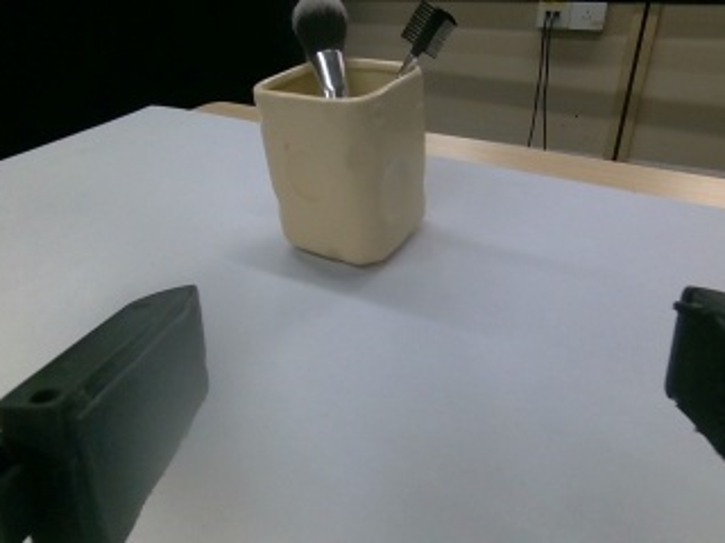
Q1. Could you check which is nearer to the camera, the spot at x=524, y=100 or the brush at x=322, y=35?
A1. the brush at x=322, y=35

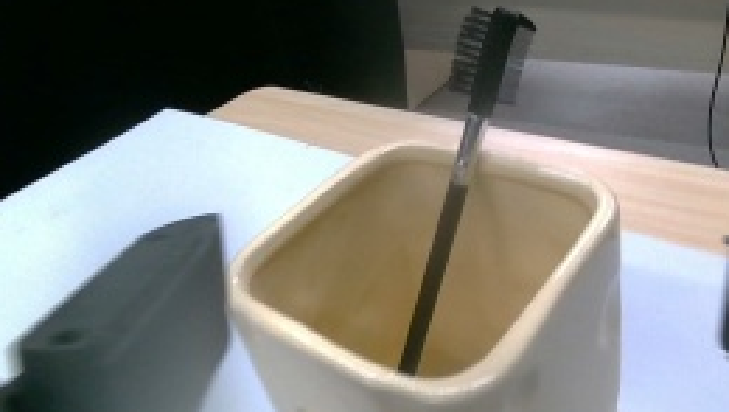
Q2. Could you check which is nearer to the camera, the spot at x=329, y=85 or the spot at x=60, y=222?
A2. the spot at x=60, y=222

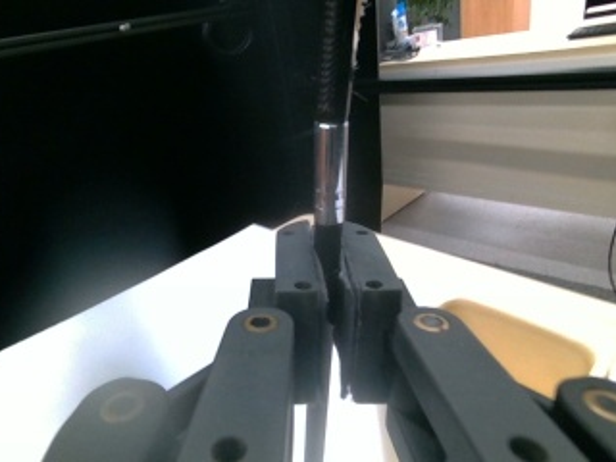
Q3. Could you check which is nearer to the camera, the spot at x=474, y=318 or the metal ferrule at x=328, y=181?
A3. the metal ferrule at x=328, y=181

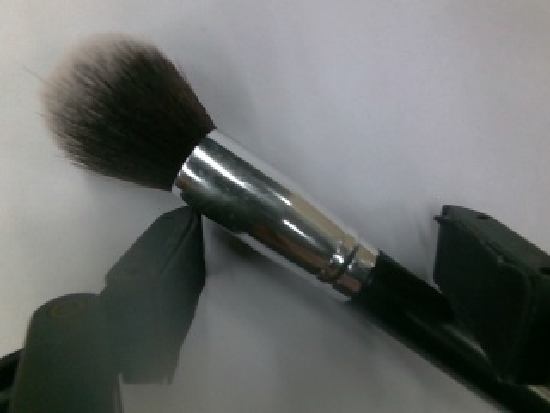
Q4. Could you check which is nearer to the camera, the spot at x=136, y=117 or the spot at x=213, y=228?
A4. the spot at x=136, y=117

